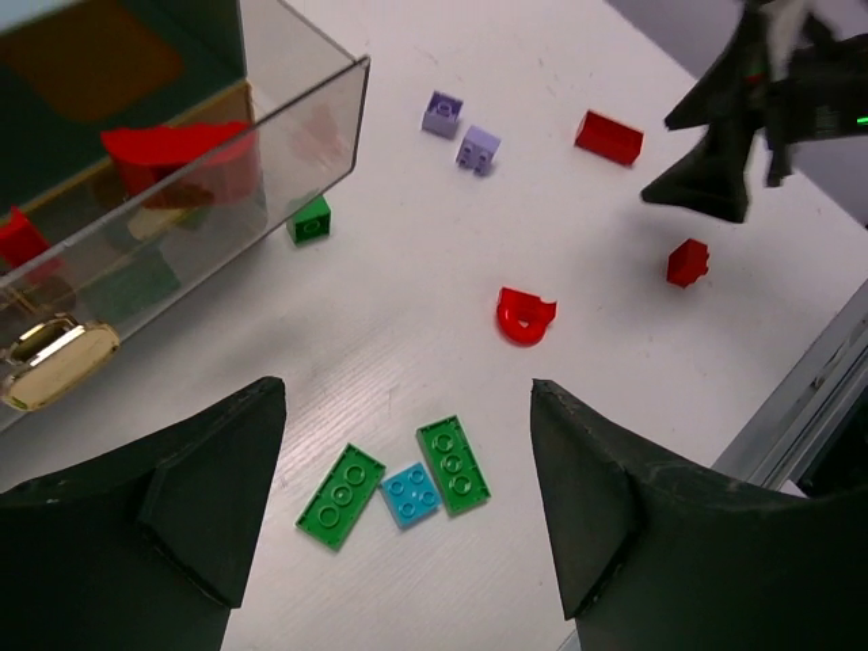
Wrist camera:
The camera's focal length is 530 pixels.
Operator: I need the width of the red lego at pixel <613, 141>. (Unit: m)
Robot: 0.036 meters
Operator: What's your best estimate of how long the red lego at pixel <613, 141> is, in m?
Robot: 0.064 meters
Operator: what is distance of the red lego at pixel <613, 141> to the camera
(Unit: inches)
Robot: 21.2 inches
